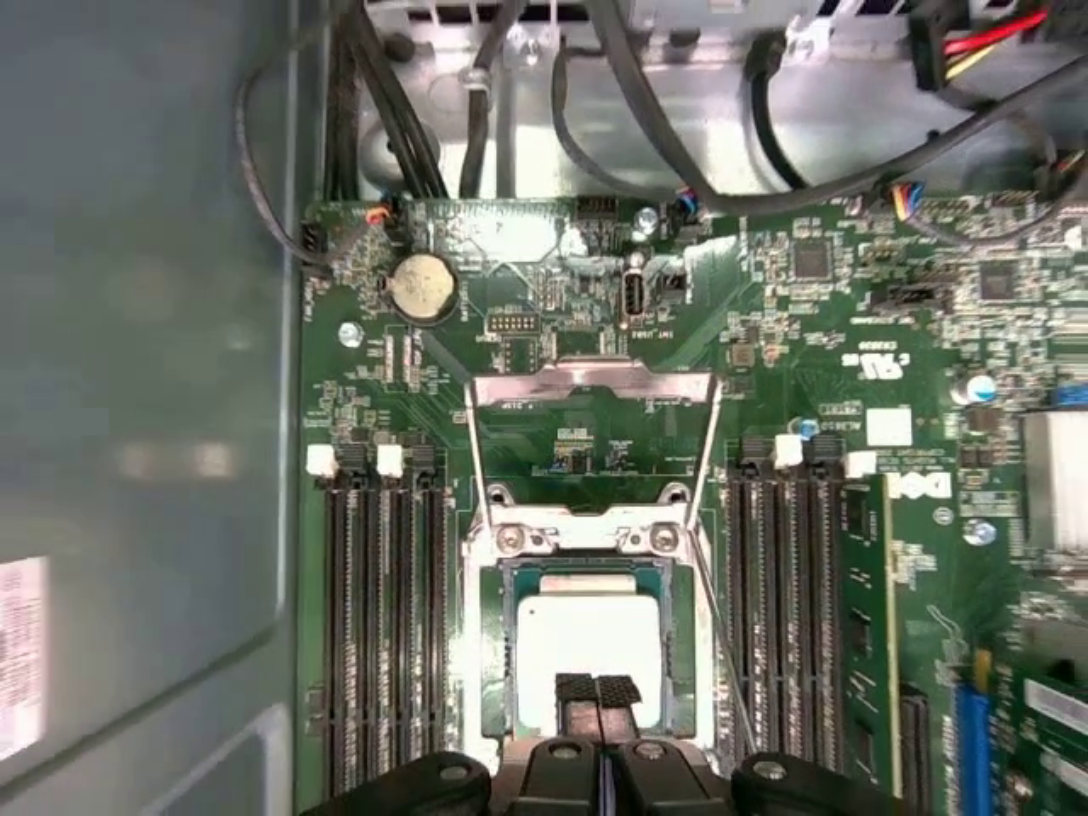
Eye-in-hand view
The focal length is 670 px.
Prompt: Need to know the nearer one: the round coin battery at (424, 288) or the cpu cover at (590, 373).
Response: The cpu cover sits closer.

